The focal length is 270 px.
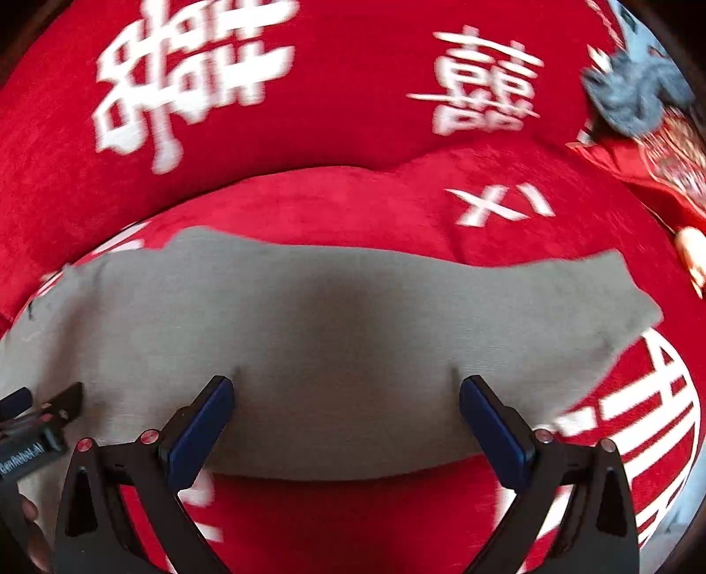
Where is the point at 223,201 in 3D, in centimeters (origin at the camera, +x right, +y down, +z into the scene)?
(-11.9, -9.7, 23.2)

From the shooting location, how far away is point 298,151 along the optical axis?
23.6 cm

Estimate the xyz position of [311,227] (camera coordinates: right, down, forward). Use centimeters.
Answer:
(-2.6, -5.5, 19.5)

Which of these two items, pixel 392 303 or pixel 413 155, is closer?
pixel 392 303

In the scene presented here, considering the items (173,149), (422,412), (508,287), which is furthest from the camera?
(173,149)

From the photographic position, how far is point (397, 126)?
244 millimetres

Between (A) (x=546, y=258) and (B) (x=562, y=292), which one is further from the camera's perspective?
(A) (x=546, y=258)

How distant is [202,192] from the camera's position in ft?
0.81

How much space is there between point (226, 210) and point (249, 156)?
2.33 inches

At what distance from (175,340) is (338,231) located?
0.13 metres

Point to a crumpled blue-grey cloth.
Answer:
[635,102]

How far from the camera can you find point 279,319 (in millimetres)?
137

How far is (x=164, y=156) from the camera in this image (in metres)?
0.18

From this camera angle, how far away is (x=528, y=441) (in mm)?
60

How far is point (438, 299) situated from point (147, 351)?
0.552 feet

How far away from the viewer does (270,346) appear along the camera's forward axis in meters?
0.13

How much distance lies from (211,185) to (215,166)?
0.094 feet

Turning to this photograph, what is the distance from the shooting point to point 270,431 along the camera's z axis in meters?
0.11
